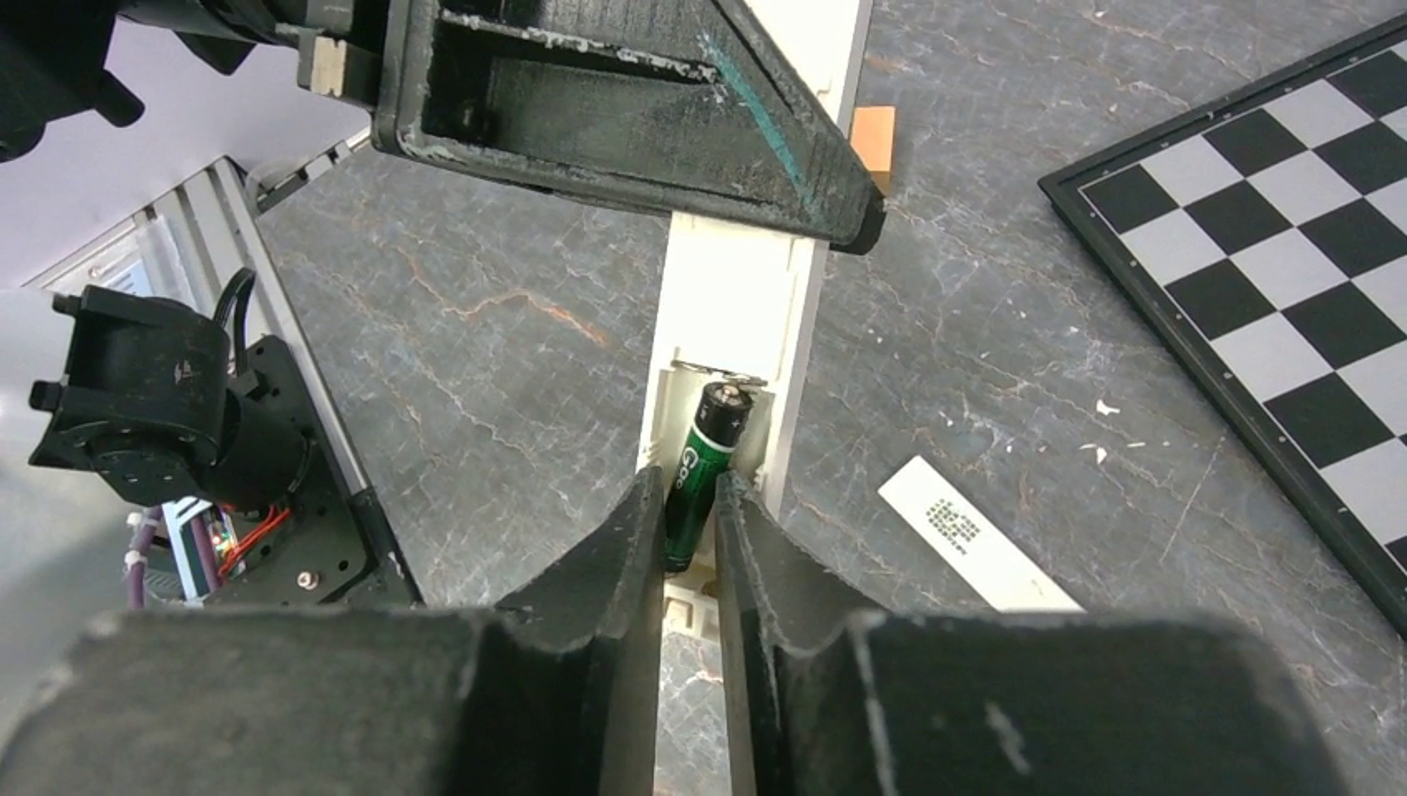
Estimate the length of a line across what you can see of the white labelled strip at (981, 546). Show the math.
Actual size ≈ 2.8 cm
Endpoints: (957, 573), (997, 531)
Size in the image = √((997 - 957)² + (573 - 531)²) = 58 px
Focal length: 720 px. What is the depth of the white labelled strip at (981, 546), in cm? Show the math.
Depth = focal length · actual size / size in the image = 720 · 2.8 / 58 = 34.8 cm
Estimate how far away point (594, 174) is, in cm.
12.9
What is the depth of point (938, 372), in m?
0.39
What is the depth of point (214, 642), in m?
0.03
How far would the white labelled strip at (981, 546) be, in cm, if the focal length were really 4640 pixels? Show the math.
Depth = focal length · actual size / size in the image = 4640 · 2.8 / 58 = 224.0 cm
